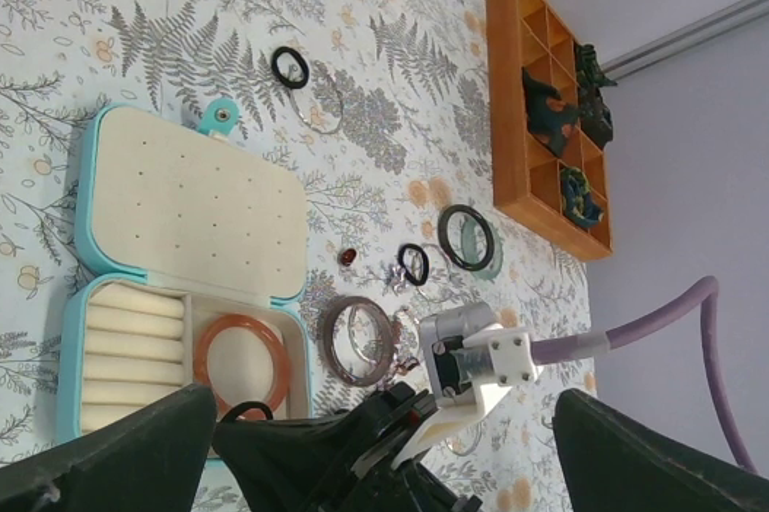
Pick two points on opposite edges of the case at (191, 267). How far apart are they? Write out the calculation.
Real span ~ 14.8 cm
Edges: (93, 269), (306, 266)
Span in pixels = sqrt((306 - 93)**2 + (269 - 266)**2) = 213 px
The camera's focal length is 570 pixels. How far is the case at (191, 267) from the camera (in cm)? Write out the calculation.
Depth = focal length * real span / span in pixels = 570 * 14.8 / 213 = 39.6 cm
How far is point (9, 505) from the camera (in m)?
0.07
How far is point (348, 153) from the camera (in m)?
0.53
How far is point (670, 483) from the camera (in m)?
0.09
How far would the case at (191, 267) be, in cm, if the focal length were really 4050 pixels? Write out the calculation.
Depth = focal length * real span / span in pixels = 4050 * 14.8 / 213 = 281.4 cm
